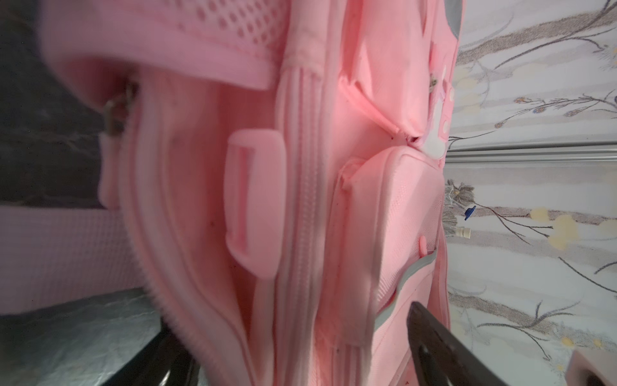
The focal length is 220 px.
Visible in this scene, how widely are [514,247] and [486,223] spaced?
0.084 meters

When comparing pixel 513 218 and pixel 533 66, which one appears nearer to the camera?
pixel 533 66

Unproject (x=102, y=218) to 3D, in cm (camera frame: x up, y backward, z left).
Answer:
(-1.1, -9.0, 8.8)

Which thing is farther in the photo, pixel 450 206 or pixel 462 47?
pixel 450 206

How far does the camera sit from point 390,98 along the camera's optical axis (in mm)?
91

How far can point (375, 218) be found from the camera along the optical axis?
0.092 m

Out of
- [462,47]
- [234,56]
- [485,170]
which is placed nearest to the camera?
[234,56]

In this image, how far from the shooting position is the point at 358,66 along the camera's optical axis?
78 millimetres

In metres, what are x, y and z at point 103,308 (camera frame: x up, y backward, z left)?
(-0.047, -0.093, 0.091)

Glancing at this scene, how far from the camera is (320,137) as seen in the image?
0.198 ft

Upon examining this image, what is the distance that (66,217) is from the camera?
0.082 m

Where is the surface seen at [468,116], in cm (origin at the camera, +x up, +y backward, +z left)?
(18.3, -57.0, -41.1)

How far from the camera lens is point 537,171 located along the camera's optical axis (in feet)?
2.010

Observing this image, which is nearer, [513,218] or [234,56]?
[234,56]

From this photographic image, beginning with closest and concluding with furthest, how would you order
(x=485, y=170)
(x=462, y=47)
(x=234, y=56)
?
(x=234, y=56), (x=462, y=47), (x=485, y=170)

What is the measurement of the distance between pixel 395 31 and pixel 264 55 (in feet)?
0.179

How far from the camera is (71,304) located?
0.085m

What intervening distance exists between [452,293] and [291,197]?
0.793 metres

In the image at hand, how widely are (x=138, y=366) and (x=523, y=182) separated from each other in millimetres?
872

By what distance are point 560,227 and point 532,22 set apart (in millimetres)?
502

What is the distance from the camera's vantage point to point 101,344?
93 mm

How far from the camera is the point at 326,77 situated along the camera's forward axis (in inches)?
2.26

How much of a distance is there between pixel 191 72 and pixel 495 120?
2.395 ft
